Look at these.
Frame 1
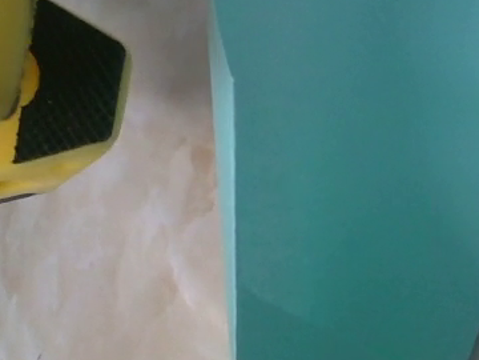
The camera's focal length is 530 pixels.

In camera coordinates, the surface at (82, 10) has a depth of 22 centimeters.
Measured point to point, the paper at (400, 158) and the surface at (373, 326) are 3 centimeters apart.
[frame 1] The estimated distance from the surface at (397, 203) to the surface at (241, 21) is 7 centimeters.
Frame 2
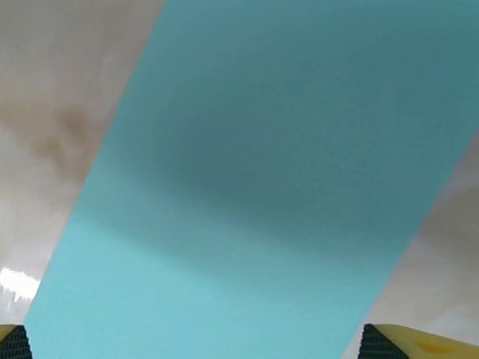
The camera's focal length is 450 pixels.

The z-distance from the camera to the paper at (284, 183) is 14 centimeters.
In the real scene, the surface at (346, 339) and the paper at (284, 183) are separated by 5 centimeters, point to point.
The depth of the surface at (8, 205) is 14 centimeters.
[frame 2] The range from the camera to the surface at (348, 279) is 14 centimeters.
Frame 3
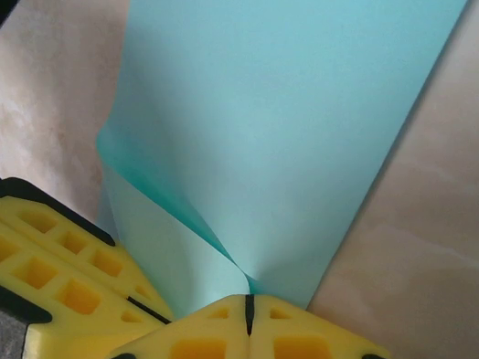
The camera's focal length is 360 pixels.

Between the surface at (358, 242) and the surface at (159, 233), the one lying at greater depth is the surface at (159, 233).
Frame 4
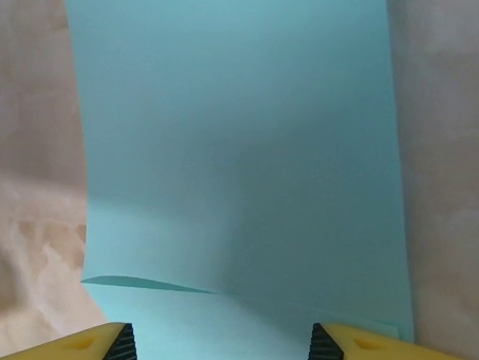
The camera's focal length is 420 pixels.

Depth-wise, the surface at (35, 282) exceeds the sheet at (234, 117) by 5 centimeters.
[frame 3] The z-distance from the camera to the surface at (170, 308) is 12 centimeters.
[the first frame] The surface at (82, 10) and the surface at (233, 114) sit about 12 centimeters from each other.
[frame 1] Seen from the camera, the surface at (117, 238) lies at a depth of 17 centimeters.
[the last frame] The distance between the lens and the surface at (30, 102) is 15 centimeters.
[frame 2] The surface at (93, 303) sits 14 centimeters from the camera.
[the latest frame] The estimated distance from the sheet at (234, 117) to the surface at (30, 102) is 9 centimeters.
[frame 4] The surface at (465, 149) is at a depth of 8 centimeters.
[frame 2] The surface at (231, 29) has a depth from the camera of 13 centimeters.
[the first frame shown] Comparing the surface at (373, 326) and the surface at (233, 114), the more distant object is the surface at (233, 114).
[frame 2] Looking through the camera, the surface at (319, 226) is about 14 centimeters away.
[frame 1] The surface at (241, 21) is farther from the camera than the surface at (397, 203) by 4 centimeters.
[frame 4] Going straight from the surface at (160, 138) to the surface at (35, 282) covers 9 centimeters.
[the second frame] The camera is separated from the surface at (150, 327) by 14 centimeters.
